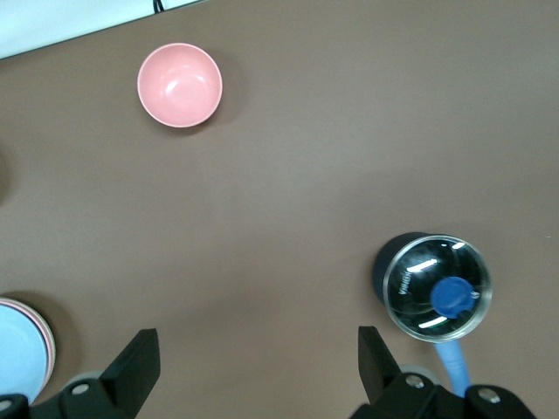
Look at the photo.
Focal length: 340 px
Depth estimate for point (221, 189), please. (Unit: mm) 609 mm
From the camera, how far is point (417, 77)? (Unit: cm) 60.8 cm
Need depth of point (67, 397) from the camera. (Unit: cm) 9.9 cm
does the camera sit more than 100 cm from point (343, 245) no
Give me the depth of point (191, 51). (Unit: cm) 57.4 cm
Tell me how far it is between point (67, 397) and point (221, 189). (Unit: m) 0.520 m
